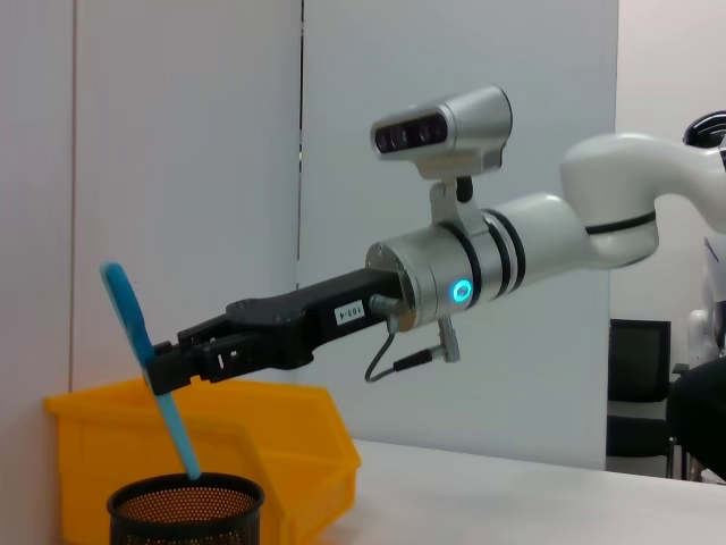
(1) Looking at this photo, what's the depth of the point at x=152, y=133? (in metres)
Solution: 0.656
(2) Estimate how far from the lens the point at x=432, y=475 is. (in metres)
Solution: 0.763
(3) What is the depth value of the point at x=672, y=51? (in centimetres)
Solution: 250.9
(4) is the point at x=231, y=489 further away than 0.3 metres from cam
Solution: Yep.
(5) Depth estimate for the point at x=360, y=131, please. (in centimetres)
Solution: 90.2
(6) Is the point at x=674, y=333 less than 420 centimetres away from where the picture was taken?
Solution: Yep.
